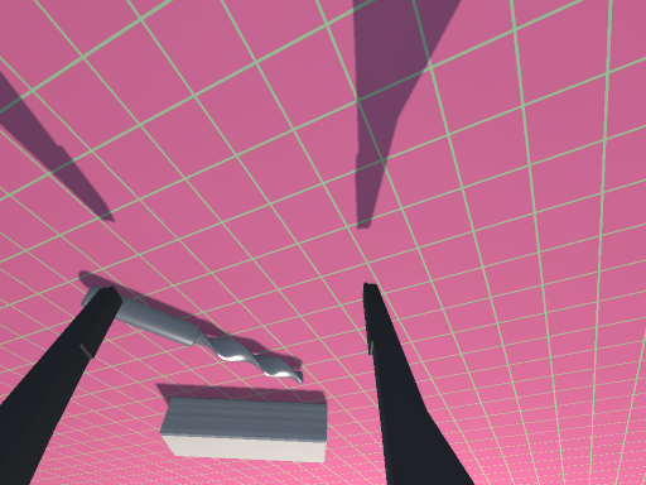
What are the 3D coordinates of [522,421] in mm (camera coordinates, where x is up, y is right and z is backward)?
(-129, 145, -262)

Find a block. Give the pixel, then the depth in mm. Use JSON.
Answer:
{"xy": [246, 428], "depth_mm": 237}

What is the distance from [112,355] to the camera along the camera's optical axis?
218 millimetres

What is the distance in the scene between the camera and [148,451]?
332 millimetres

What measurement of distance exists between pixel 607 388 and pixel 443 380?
0.336 ft

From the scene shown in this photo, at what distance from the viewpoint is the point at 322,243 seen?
0.15 m

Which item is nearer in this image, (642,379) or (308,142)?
(308,142)

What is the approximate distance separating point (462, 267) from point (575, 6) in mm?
96

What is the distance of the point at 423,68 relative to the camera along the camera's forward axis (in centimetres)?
10.4

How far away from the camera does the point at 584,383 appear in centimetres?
22.2

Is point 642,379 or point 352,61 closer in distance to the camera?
point 352,61

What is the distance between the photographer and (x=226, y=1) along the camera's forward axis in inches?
3.71

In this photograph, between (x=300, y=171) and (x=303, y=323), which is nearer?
(x=300, y=171)

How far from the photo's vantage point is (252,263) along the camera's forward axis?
16.0cm

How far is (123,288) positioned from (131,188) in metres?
0.06

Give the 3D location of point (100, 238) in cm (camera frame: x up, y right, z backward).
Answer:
(0.2, -9.4, -15.2)

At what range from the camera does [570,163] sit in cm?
12.2

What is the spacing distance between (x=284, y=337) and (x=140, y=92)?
13.6 centimetres
